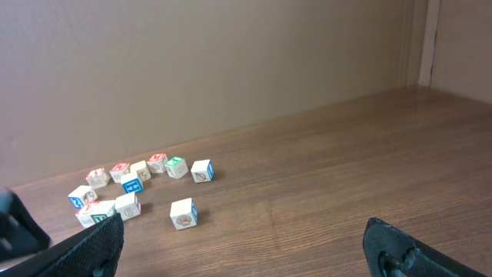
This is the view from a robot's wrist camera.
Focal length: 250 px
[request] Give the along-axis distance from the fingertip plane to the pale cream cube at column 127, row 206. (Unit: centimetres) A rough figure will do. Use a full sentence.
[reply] The pale cream cube at column 127, row 206 lies ahead of the gripper tips, along the gripper axis, by 24 centimetres.
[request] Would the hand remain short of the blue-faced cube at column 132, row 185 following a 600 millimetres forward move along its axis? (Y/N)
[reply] N
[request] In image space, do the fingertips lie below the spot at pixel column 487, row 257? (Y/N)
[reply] N.
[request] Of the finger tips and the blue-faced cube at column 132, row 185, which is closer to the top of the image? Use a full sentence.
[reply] The blue-faced cube at column 132, row 185 is nearer the top of the image than the finger tips.
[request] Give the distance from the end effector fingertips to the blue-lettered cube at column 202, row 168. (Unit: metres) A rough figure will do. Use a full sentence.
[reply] The straight-line distance between the gripper tips and the blue-lettered cube at column 202, row 168 is 0.36 metres.
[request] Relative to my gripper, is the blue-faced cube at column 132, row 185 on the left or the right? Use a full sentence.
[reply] To grasp the blue-faced cube at column 132, row 185, the jaws have to slide left.
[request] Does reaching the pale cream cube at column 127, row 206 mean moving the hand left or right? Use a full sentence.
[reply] In this image, the pale cream cube at column 127, row 206 sits on the gripper's left.
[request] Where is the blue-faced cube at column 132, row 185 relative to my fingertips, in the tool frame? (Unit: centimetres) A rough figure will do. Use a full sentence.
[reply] Using the gripper's own axes, the move from the fingertips to the blue-faced cube at column 132, row 185 is 21 centimetres to the left, 20 centimetres down and 31 centimetres forward.
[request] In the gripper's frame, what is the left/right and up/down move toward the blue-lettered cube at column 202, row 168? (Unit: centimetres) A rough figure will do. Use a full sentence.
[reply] To line the gripper up with the blue-lettered cube at column 202, row 168 in its own frame, it should move 8 centimetres to the left and 16 centimetres down.
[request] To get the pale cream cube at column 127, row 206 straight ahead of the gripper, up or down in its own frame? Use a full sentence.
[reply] For pointing at the pale cream cube at column 127, row 206, the required vertical shift in the tool frame is down.
